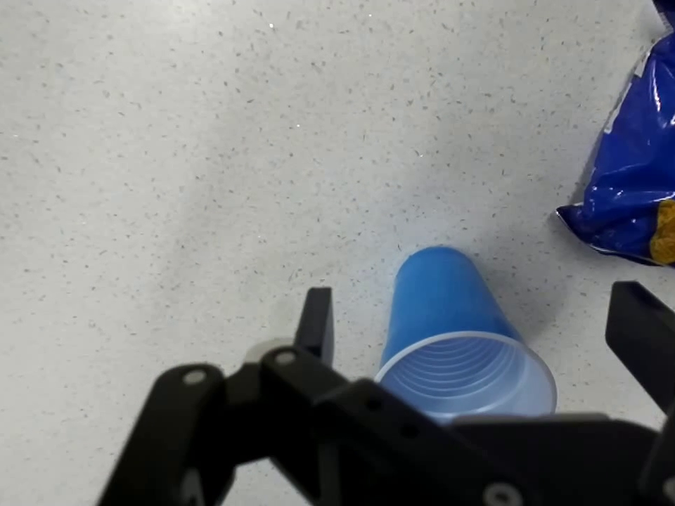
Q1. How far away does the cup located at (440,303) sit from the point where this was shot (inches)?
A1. 10.5 in.

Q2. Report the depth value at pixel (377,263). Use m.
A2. 0.349 m.

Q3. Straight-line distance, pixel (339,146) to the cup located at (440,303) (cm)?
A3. 11.5 cm.

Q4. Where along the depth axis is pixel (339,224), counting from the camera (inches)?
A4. 13.3 in.

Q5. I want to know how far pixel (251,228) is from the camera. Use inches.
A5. 13.4 in.

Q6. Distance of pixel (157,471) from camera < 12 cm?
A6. Yes.

